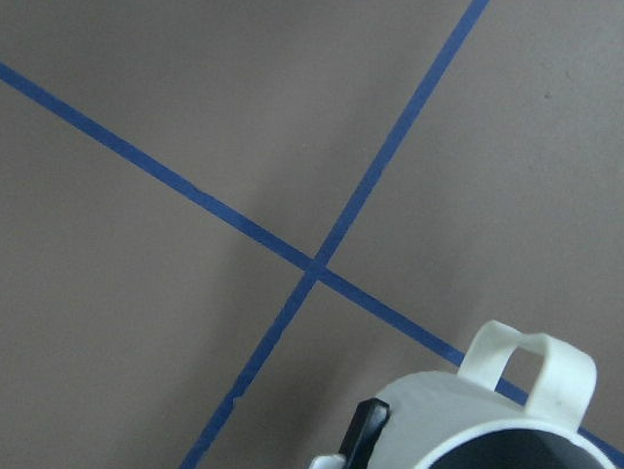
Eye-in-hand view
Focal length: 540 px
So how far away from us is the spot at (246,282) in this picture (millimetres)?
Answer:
approx. 365 millimetres
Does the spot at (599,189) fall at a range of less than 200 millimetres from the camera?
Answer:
no
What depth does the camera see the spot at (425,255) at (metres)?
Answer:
approx. 0.365 metres
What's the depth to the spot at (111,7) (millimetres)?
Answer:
approx. 367 millimetres
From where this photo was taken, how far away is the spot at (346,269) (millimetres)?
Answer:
approx. 365 millimetres
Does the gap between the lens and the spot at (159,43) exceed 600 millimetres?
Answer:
no
